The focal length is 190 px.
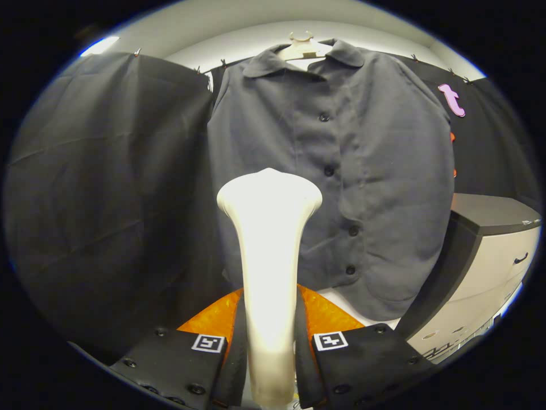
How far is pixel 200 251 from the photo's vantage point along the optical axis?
0.97 metres

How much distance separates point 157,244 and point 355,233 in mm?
800

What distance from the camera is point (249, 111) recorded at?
30.2 centimetres

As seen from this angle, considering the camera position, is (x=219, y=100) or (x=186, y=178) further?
(x=186, y=178)

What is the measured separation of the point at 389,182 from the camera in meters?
0.25

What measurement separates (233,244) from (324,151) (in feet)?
0.78

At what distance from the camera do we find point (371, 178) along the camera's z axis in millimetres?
257

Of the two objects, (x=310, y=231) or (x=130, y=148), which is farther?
(x=130, y=148)

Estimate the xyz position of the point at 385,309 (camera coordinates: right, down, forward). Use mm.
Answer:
(218, 227, 254)

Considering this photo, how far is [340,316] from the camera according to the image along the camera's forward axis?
0.09 meters

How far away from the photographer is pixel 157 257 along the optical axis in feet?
2.33

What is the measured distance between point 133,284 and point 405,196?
0.97 m

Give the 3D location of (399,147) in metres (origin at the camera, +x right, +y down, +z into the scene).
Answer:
(0.200, -0.106, 0.233)

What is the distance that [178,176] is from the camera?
31.01 inches

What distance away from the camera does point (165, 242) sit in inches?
29.82

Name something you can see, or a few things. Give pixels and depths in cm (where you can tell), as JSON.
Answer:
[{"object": "shirt", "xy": [352, 171], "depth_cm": 26.5}, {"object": "pale hanger", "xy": [303, 48]}, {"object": "garment steamer", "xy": [268, 256], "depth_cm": 12.2}, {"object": "cabinet", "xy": [494, 250]}]

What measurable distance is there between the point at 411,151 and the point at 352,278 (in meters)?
0.26

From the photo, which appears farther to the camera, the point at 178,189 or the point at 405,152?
the point at 178,189
